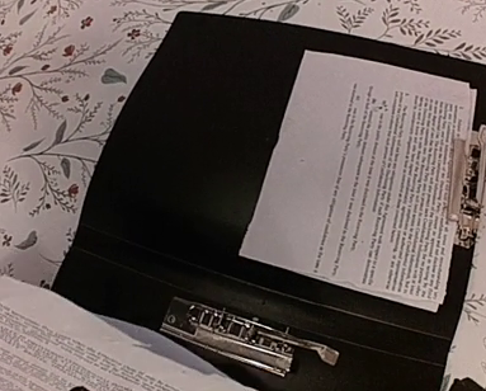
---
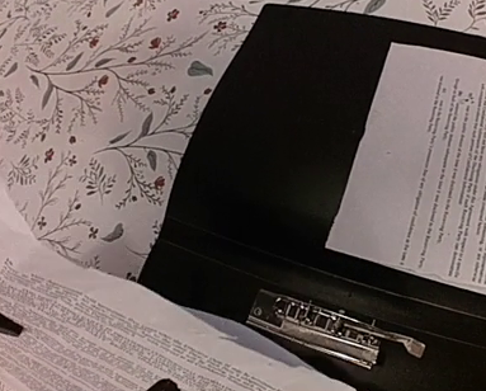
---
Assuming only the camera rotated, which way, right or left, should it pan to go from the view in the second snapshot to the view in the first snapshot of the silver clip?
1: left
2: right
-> 2
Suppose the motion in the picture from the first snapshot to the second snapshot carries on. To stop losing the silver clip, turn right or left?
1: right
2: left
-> 1
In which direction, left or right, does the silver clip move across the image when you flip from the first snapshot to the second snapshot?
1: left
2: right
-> 2
